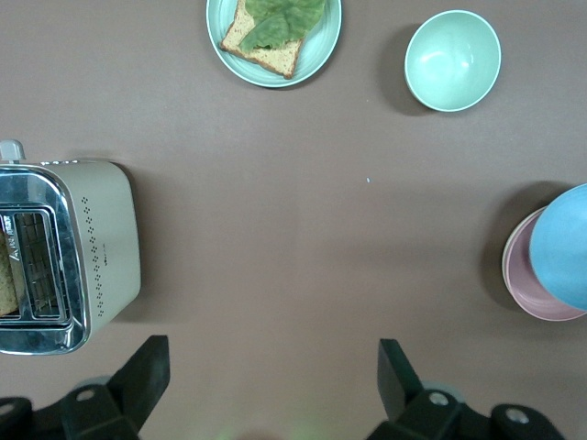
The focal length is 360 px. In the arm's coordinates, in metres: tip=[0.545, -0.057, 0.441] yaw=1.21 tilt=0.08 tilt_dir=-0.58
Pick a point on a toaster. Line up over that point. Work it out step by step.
Toaster: at (68, 219)
Going straight down, the gripper lands at: (295, 216)
Offset right in the image ≈ -0.272 m
Offset up in the image ≈ 0.026 m
Image right, in the arm's axes = (cos(yaw), sin(yaw)) = (cos(1.21), sin(1.21)) = (0.353, 0.936)
Image up, in the arm's axes = (-sin(yaw), cos(yaw)) = (-0.936, 0.353)
Move = offset right × image right + offset up × image up = -0.272 × (0.353, 0.936) + 0.026 × (-0.936, 0.353) = (-0.120, -0.245) m
Goal = tip + move = (0.545, -0.057) + (-0.120, -0.245) = (0.425, -0.302) m
Distance to move = √((-0.120)² + (-0.245)²) = 0.273 m
Already lined up (within 0.02 m)? 0.273 ≥ 0.02, so no
